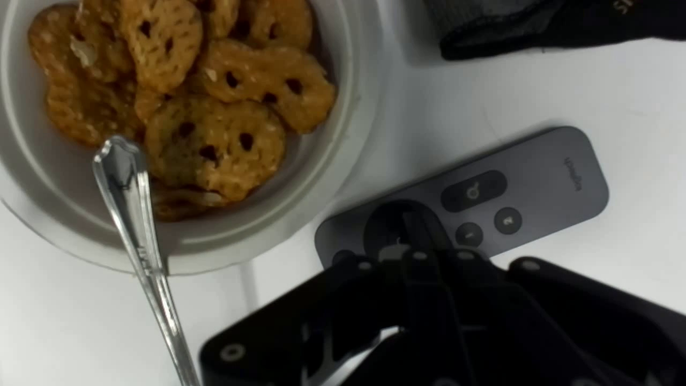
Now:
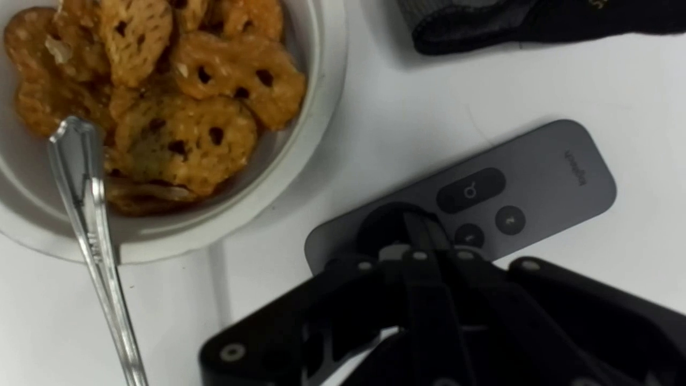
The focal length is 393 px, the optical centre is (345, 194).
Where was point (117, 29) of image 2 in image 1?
[140, 28]
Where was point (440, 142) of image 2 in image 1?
[458, 144]
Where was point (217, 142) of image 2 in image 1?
[248, 149]
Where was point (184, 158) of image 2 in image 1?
[216, 165]
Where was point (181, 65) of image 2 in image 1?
[209, 70]
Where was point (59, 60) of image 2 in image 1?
[85, 62]
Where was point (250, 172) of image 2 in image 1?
[278, 176]
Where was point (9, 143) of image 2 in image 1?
[44, 150]
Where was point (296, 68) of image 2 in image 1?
[327, 80]
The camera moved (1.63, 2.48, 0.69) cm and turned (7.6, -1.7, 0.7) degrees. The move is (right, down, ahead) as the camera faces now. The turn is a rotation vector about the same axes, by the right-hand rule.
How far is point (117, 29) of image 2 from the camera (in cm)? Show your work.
In image 1: (140, 28)
Lens distortion: small
Without the rotation = (140, 28) rotated by (-7.6, 1.7, -0.7) degrees = (162, 91)
Shift in y = 91 - 29 = 62 px
Pixels from centre = 91 - 194 = -103 px
Depth = (focal length × move down - pixels from centre × move ahead) / shift = (393 × 2.48 - (-103) × 0.69) / 62 = (974.64 - (-71.07)) / 62 = 1045.71 / 62 = 16.9 cm
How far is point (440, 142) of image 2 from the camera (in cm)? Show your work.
In image 1: (458, 144)
Lens distortion: small
Without the rotation = (458, 144) rotated by (-7.6, 1.7, -0.7) degrees = (469, 195)
Shift in y = 195 - 142 = 53 px
Pixels from centre = 195 - 194 = 1 px
Depth = (focal length × move down - pixels from centre × move ahead) / shift = (393 × 2.48 - 1 × 0.69) / 53 = (974.64 - 0.69) / 53 = 973.95 / 53 = 18.4 cm
